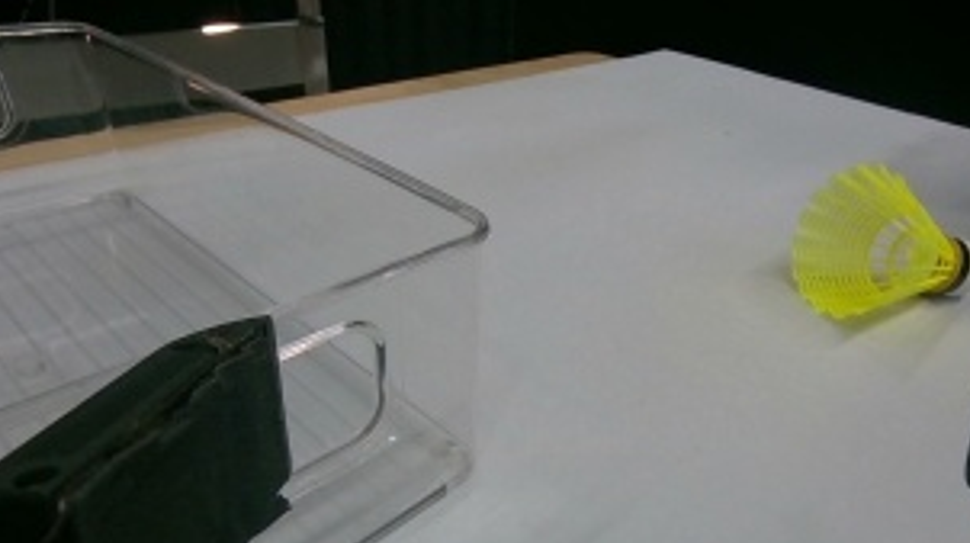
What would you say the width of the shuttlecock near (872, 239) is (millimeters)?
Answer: For the shuttlecock near (872, 239), the width is 64 millimeters.
